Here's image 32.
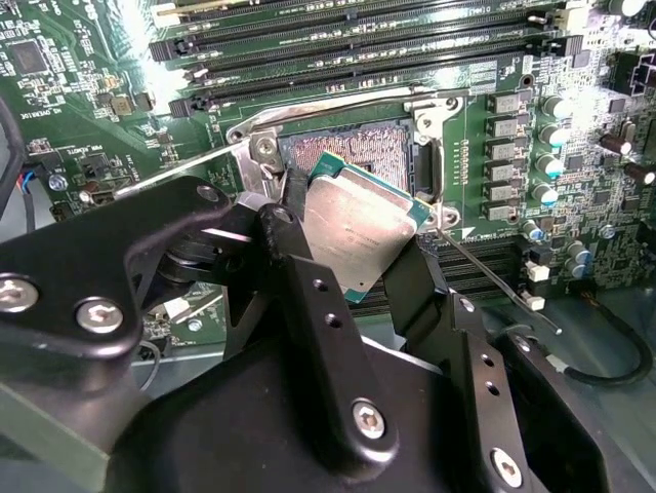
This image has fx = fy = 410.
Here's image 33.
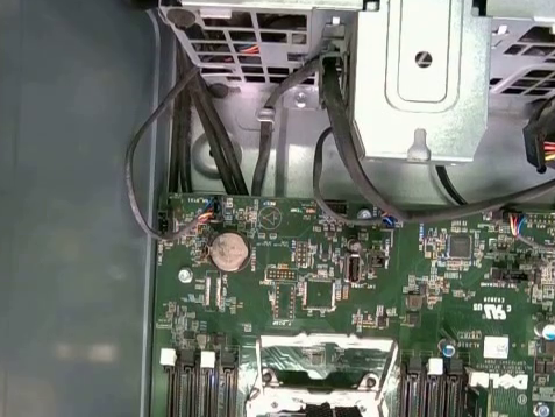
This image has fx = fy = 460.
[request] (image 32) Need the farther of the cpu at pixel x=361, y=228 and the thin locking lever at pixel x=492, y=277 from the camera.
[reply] the thin locking lever
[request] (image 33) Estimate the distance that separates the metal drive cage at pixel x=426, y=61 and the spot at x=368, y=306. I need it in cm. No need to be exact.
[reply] 13 cm
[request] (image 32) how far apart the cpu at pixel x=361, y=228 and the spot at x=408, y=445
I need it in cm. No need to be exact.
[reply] 9 cm
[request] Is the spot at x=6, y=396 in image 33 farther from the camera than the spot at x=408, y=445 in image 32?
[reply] yes
